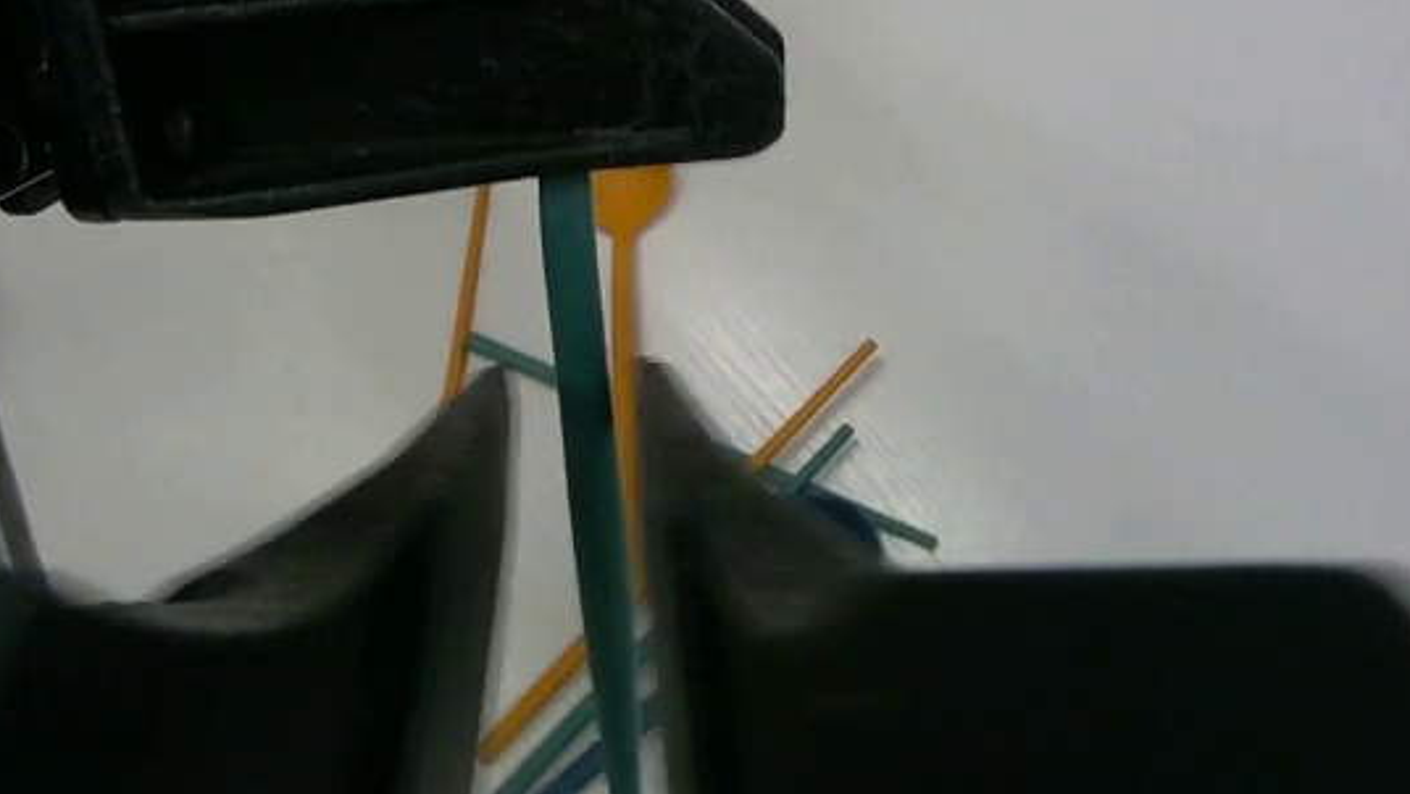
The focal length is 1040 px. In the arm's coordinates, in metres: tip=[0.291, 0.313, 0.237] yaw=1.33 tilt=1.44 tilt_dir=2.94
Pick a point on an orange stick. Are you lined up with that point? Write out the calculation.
Orange stick: pixel (548, 682)
Going straight down, the gripper lands at: (573, 389)
Error right in the image ≈ -0.079 m
Error up in the image ≈ -0.002 m
Image right, in the arm's axes = (cos(yaw), sin(yaw)) = (cos(1.33), sin(1.33)) = (0.238, 0.971)
Image up, in the arm's axes = (-sin(yaw), cos(yaw)) = (-0.971, 0.238)
Move = error right · image right + error up · image up = -0.079 · (0.238, 0.971) + (-0.002) · (-0.971, 0.238) = (-0.017, -0.077) m
New position = tip + move = (0.291, 0.313) + (-0.017, -0.077) = (0.274, 0.236) m
Length of the move = √((-0.017)² + (-0.077)²) = 0.079 m
Lined up (within 0.02 m)? 0.079 ≥ 0.02, so no
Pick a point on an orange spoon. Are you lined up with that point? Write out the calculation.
Orange spoon: pixel (632, 195)
Going straight down, the gripper lands at: (573, 389)
Error right in the image ≈ -0.044 m, after correcting for the viewing angle (in raw pixels, the point is right of the landing spot)
Error up in the image ≈ 0.171 m
Image right, in the arm's axes = (cos(yaw), sin(yaw)) = (cos(1.33), sin(1.33)) = (0.238, 0.971)
Image up, in the arm's axes = (-sin(yaw), cos(yaw)) = (-0.971, 0.238)
Move = error right · image right + error up · image up = -0.044 · (0.238, 0.971) + 0.171 · (-0.971, 0.238) = (-0.177, -0.002) m
New position = tip + move = (0.291, 0.313) + (-0.177, -0.002) = (0.114, 0.311) m
Length of the move = √((-0.177)² + (-0.002)²) = 0.177 m
Lined up (within 0.02 m)? 0.177 ≥ 0.02, so no
